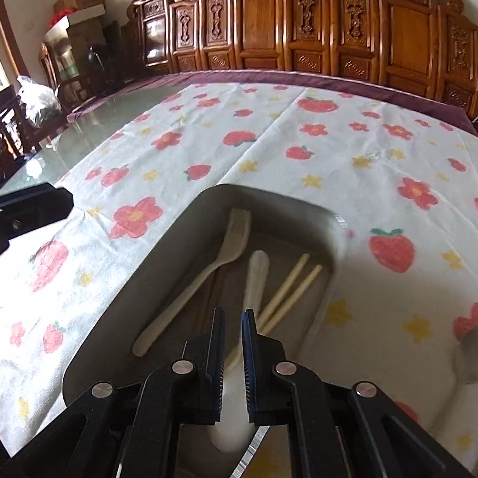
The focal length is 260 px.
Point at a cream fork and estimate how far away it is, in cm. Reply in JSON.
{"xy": [235, 239], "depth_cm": 22.2}
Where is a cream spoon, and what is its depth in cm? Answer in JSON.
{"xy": [258, 273], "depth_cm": 20.7}
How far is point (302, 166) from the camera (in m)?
0.299
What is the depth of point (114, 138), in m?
0.463
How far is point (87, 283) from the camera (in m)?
0.241
